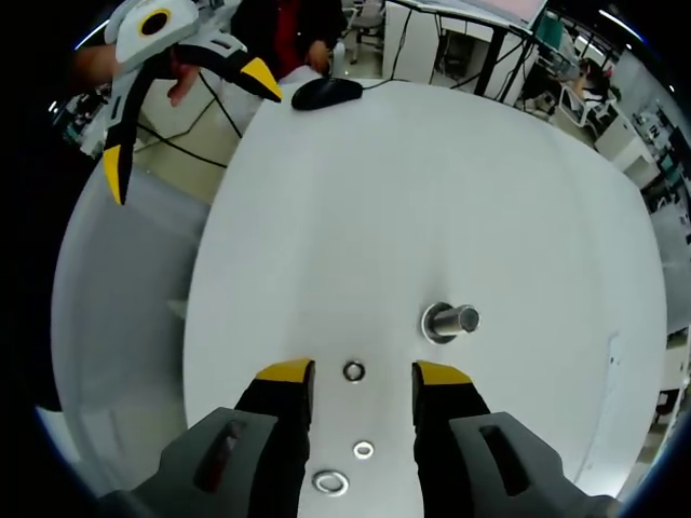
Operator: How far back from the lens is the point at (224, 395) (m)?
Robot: 0.172 m.
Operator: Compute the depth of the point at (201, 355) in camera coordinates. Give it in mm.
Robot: 184 mm.
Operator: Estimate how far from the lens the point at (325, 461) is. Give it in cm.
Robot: 15.2 cm.
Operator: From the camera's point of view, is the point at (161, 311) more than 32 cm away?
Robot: No.
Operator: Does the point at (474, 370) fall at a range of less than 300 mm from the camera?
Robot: Yes.
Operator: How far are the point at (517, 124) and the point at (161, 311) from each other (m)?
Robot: 0.595 m.
